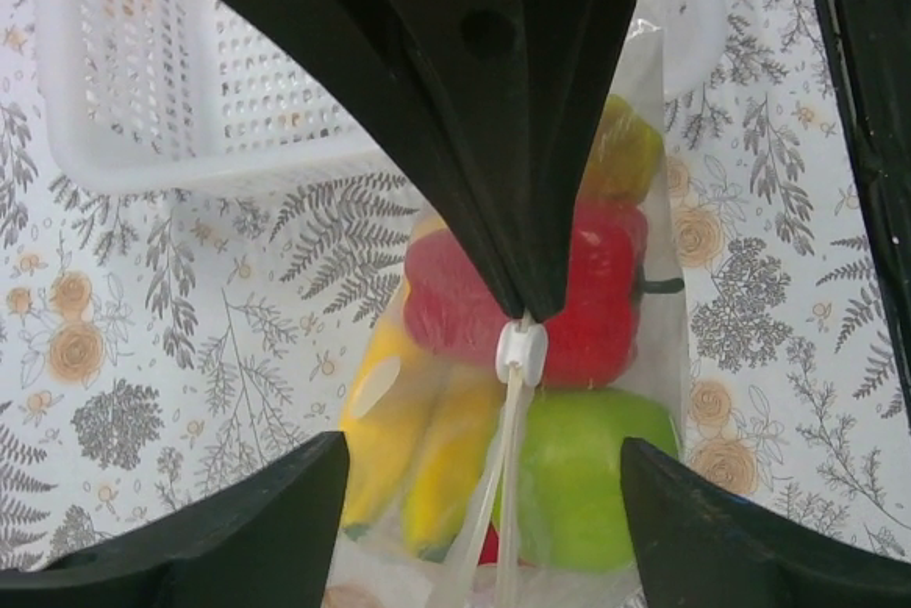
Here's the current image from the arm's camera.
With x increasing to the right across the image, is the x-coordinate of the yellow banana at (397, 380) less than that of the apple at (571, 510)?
Yes.
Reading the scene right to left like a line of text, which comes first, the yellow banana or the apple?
The apple.
